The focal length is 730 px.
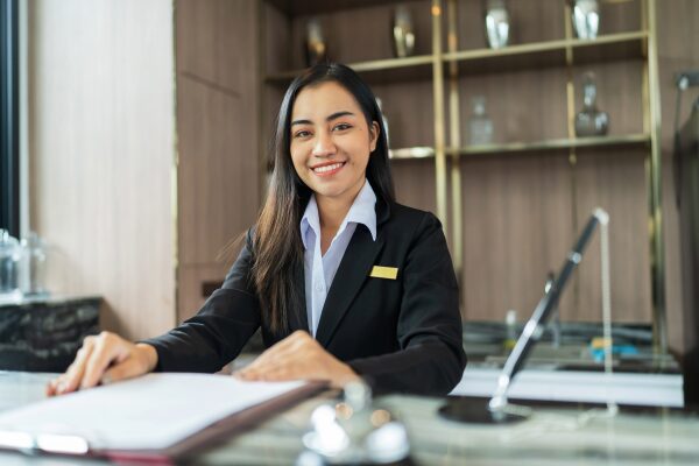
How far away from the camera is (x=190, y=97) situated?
2941 millimetres

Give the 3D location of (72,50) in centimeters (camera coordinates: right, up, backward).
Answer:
(-113, 74, -299)

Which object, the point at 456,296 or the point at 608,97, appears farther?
the point at 608,97

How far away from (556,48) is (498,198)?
0.73m

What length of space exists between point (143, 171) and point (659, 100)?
209 cm

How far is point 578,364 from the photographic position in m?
2.61

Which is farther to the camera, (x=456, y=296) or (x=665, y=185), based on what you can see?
(x=665, y=185)

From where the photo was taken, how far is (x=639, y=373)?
2.51 m

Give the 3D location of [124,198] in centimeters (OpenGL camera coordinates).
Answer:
(-89, 14, -291)

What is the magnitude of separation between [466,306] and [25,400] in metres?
2.63

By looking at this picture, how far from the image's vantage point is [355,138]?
1.62m

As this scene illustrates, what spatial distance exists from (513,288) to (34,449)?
113 inches

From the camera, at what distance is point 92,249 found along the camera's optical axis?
2.94m

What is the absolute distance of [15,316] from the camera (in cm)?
254

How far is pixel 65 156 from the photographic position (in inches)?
118

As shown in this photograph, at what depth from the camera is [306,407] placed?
86cm

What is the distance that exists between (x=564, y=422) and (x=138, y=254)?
2311mm

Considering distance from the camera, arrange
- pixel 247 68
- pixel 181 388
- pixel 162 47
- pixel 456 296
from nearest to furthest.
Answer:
pixel 181 388
pixel 456 296
pixel 162 47
pixel 247 68

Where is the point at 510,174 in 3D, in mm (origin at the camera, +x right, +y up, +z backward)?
(751, 274, -3418)

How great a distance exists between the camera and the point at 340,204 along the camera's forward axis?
66.2 inches

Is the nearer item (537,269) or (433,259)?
(433,259)

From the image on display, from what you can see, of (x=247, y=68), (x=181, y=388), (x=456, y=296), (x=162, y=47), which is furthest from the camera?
(x=247, y=68)

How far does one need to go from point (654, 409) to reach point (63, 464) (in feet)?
2.22
